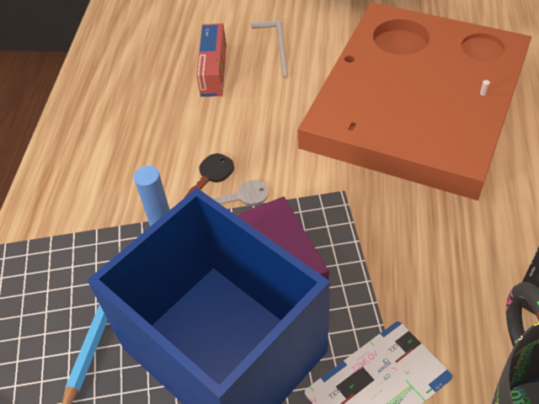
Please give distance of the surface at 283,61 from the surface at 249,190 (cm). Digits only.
16

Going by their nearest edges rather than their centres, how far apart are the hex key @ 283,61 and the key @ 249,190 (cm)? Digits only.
13

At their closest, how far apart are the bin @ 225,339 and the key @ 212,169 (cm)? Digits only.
7

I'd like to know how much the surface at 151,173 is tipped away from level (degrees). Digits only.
0

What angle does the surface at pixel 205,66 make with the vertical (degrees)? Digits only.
90

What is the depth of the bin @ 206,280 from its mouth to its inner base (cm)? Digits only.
9

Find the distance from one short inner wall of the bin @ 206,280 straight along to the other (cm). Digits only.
10

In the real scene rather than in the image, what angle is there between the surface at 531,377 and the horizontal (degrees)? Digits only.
83

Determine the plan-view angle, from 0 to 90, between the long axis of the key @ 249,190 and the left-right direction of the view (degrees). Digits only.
22

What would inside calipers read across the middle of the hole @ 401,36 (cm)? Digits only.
5

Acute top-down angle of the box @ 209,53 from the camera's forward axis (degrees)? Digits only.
5

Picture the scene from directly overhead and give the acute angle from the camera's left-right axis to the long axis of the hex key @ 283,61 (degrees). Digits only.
86

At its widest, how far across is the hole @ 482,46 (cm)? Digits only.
4

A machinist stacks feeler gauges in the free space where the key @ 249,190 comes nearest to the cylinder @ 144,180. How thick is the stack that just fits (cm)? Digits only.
3

